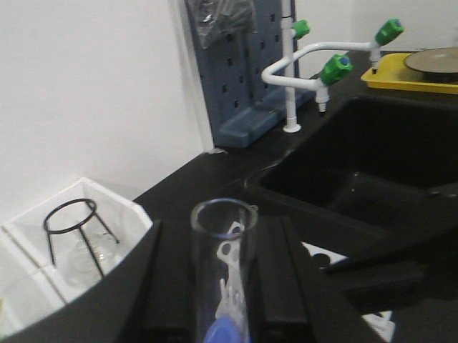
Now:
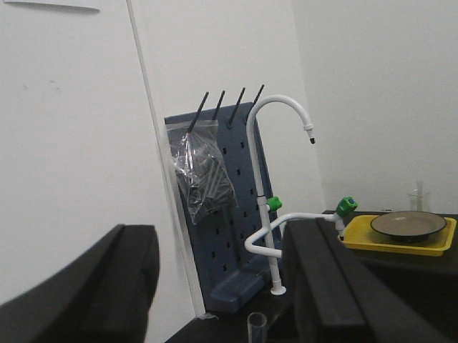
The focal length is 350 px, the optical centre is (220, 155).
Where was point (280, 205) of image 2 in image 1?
[307, 31]
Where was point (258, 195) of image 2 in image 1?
[283, 16]
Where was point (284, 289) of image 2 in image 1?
[298, 126]
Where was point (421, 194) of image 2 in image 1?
out of view
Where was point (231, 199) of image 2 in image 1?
[249, 21]
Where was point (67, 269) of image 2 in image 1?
on the gripper
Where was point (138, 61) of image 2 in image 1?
out of view
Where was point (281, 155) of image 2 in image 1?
out of view
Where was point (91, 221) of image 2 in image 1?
[76, 33]
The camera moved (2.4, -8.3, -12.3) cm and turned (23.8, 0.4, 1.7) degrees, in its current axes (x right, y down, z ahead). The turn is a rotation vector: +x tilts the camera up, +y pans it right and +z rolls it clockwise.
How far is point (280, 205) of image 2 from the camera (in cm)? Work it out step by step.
In image 1: (307, 31)
Lens distortion: small
Without the rotation = (307, 31) rotated by (-23.8, -0.4, -1.7) degrees = (298, 179)
Parallax in y = 179 - 205 = -26 px
Pixels from centre = 179 - 155 = 24 px
Depth = (focal length * move down - pixels from centre * move ahead) / parallax = (350 * (-8.3) - 24 * (-12.3)) / (-26) = (-2905 - (-295.2)) / (-26) = -2609.8 / (-26) = 100.4 cm
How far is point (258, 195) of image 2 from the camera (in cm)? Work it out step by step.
In image 1: (283, 16)
Lens distortion: small
Without the rotation = (283, 16) rotated by (-23.8, -0.4, -1.7) degrees = (274, 167)
Parallax in y = 167 - 195 = -28 px
Pixels from centre = 167 - 155 = 12 px
Depth = (focal length * move down - pixels from centre * move ahead) / parallax = (350 * (-8.3) - 12 * (-12.3)) / (-28) = (-2905 - (-147.6)) / (-28) = -2757.4 / (-28) = 98.5 cm
